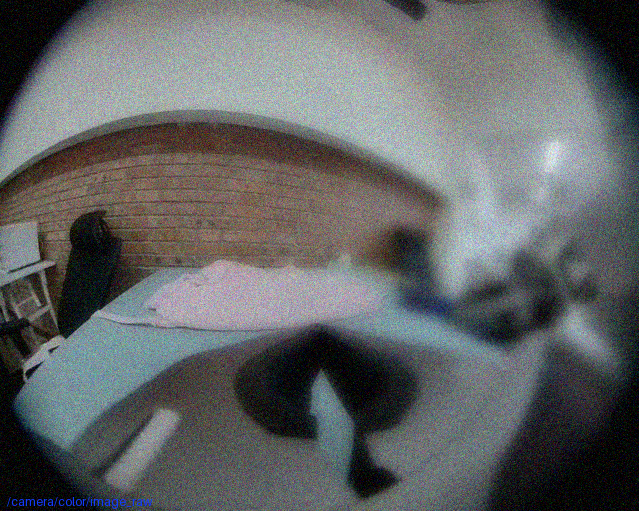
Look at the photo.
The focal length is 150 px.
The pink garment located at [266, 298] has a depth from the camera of 0.40 m.
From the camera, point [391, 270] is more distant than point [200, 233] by 0.56 m.
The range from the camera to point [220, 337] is 0.23 m.
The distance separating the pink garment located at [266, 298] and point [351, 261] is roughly 0.66 m.
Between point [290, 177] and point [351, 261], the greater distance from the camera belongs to point [351, 261].
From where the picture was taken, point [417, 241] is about 0.98 m away.
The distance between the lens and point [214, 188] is 0.56 m.
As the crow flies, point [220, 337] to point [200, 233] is 0.55 m.
